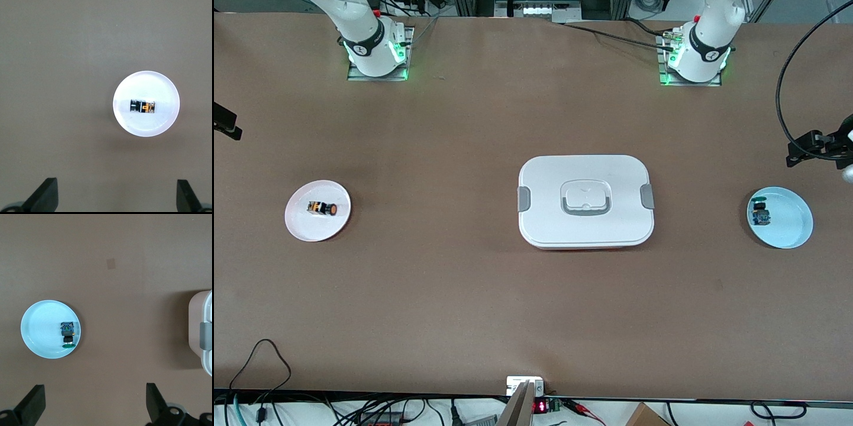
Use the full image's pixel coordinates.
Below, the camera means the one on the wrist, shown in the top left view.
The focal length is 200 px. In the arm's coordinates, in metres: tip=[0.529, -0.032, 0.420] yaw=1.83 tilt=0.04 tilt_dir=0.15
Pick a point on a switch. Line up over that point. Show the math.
Switch: pixel (142, 106)
Going straight down, the gripper lands at: (127, 108)
Offset right in the image ≈ 0.043 m
Offset up in the image ≈ 0.004 m
Image right, in the arm's axes = (cos(yaw), sin(yaw)) = (cos(1.83), sin(1.83)) = (-0.256, 0.967)
Image up, in the arm's axes = (-sin(yaw), cos(yaw)) = (-0.967, -0.256)
Move = offset right × image right + offset up × image up = 0.043 × (-0.256, 0.967) + 0.004 × (-0.967, -0.256) = (-0.015, 0.041) m
New position = tip + move = (0.529, -0.032) + (-0.015, 0.041) = (0.514, 0.009) m
Length of the move = √((-0.015)² + 0.041²) = 0.044 m
Already lined up (within 0.02 m)? 0.044 ≥ 0.02, so no
